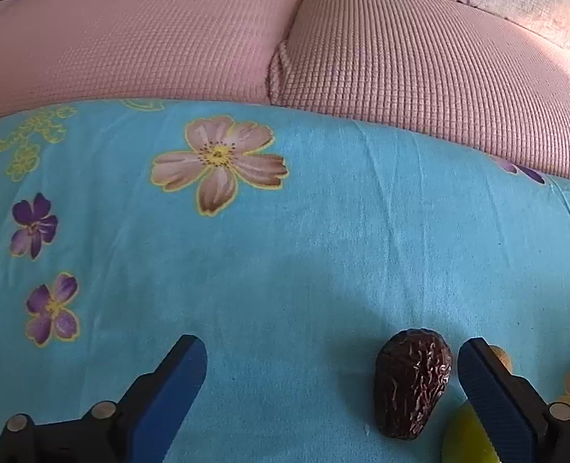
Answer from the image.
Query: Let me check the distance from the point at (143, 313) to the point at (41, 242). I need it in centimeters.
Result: The distance is about 9.1 centimeters.
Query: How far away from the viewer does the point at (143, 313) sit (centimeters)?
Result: The depth is 16.8 centimeters.
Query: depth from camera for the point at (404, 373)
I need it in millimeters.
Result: Somewhere near 140 millimeters.
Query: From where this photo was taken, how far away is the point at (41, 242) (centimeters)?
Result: Its depth is about 18.1 centimeters.
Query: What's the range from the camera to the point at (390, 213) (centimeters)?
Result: Its depth is about 21.1 centimeters.
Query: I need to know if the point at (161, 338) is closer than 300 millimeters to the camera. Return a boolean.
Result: true
